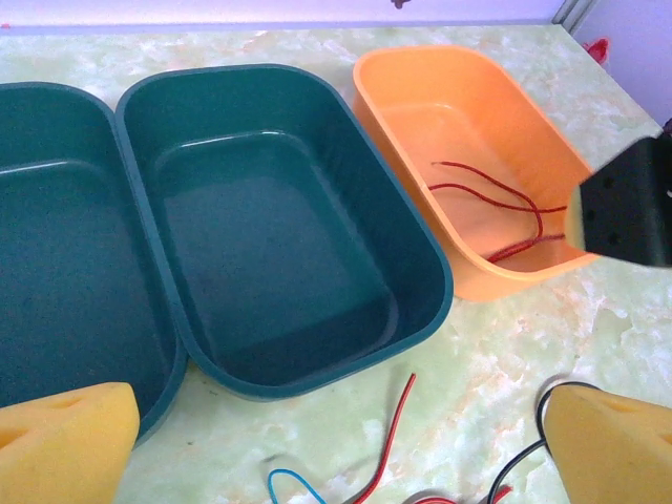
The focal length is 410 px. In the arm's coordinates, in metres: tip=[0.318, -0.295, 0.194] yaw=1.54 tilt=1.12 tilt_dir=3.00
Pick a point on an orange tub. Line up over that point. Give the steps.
Orange tub: at (433, 104)
Where the gripper would land: (273, 469)
Offset right in the picture ≈ 0.129 m
Offset up in the picture ≈ 0.348 m
Picture right, in the arm's axes = (cos(yaw), sin(yaw)) = (cos(1.54), sin(1.54)) = (0.031, 1.000)
Picture up, in the arm's axes = (-sin(yaw), cos(yaw)) = (-1.000, 0.031)
Move = offset right × picture right + offset up × picture up = 0.129 × (0.031, 1.000) + 0.348 × (-1.000, 0.031) = (-0.344, 0.140) m
Goal = tip + move = (0.318, -0.295) + (-0.344, 0.140) = (-0.026, -0.155) m
Length of the move = √((-0.344)² + 0.140²) = 0.371 m
Lined up to begin with (within 0.02 m)? 0.371 ≥ 0.02, so no
